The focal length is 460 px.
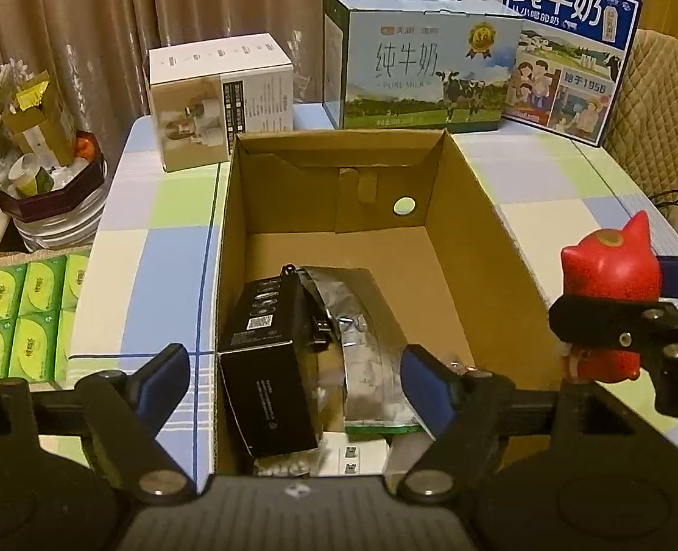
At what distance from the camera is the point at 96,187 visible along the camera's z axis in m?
0.982

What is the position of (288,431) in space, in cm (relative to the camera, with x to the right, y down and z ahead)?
(-2.9, 9.5, 26.5)

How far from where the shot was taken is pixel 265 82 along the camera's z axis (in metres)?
0.521

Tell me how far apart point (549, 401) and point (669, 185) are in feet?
3.872

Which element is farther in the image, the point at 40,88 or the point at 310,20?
the point at 310,20

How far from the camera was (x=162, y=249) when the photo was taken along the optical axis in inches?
18.54

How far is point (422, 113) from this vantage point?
2.055 feet

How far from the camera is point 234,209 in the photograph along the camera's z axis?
0.388 metres

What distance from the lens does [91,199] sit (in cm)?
97.0

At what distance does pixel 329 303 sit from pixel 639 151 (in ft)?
2.928

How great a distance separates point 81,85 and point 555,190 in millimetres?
1475

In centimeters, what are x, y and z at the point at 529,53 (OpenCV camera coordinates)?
(31.6, -34.8, 62.3)

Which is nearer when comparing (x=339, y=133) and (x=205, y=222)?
(x=339, y=133)

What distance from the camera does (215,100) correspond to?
0.513 m

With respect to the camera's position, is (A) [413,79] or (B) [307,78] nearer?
(A) [413,79]

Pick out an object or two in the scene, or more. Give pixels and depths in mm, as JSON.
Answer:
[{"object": "open cardboard box", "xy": [491, 220], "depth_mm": 354}, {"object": "white box", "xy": [219, 99], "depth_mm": 514}, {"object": "full bin", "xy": [52, 202], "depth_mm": 889}, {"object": "black box", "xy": [268, 354], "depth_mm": 249}, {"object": "padded chair", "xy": [661, 111], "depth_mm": 768}, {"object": "silver pouch", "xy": [357, 319], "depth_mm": 352}]

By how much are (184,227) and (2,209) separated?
0.778 meters

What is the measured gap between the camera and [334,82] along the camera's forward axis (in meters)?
0.600
